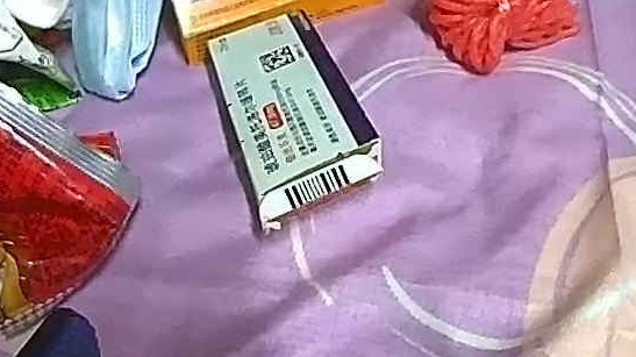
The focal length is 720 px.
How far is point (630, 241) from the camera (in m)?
0.237
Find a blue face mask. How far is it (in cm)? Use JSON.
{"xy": [109, 23], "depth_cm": 28.5}
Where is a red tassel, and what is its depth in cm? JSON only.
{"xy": [499, 12], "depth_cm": 29.3}
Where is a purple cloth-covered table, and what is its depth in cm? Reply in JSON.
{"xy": [627, 320], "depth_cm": 21.5}
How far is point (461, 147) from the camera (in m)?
0.271
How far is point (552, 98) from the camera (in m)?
0.290
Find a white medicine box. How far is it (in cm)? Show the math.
Location: (295, 122)
Endpoints: (226, 140), (354, 94)
Apparent size = sqrt((354 - 226)**2 + (140 - 94)**2) = 136 px
Real size ~ 4.9 cm
Depth = focal length * real size / apparent size = 720 * 4.9 / 136 = 25.9 cm
